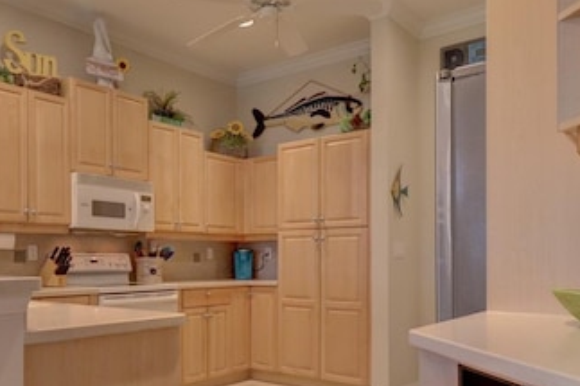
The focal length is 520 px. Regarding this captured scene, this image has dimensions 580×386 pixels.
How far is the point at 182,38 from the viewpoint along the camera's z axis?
460cm

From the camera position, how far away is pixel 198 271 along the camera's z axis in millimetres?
4996

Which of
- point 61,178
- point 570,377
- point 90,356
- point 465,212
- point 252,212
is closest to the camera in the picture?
point 570,377

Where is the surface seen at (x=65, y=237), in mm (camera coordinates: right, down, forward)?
(-1733, 335, 3760)

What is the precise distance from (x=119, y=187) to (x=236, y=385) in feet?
6.64

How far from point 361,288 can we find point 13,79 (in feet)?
9.74

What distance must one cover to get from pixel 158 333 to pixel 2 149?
2.15 m

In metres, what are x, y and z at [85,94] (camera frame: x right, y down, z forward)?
(-1.48, -0.71, 3.64)

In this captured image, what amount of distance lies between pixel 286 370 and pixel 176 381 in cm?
293

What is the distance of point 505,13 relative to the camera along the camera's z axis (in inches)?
82.4

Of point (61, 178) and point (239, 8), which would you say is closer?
point (61, 178)

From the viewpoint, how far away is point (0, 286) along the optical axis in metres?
1.11

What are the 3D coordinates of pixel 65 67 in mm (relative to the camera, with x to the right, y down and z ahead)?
(-1736, -974, 3897)

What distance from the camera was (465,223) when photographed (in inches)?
101

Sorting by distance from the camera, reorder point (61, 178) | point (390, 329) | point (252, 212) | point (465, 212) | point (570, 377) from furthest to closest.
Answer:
1. point (252, 212)
2. point (390, 329)
3. point (61, 178)
4. point (465, 212)
5. point (570, 377)

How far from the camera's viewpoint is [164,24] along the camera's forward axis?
4.28 metres

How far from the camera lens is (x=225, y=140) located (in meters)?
5.12

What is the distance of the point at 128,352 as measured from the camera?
152 cm

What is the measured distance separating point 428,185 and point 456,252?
82.9 inches

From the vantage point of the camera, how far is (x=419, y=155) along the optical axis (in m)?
4.63

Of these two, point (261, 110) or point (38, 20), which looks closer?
point (38, 20)

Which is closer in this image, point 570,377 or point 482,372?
point 570,377

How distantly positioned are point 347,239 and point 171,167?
157cm
